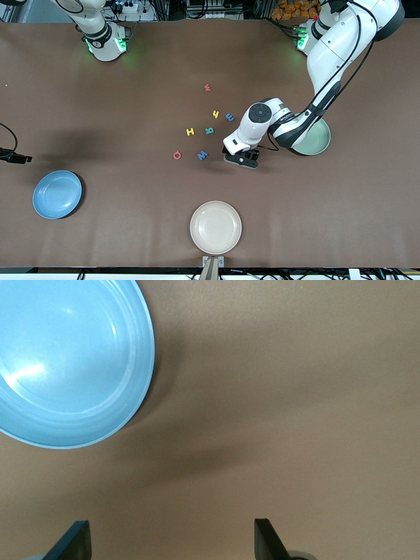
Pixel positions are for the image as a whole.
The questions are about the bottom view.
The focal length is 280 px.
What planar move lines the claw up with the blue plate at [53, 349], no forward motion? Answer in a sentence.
Shift 118 millimeters left and 115 millimeters up.
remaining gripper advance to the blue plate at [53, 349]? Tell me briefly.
Something like 112 millimeters.
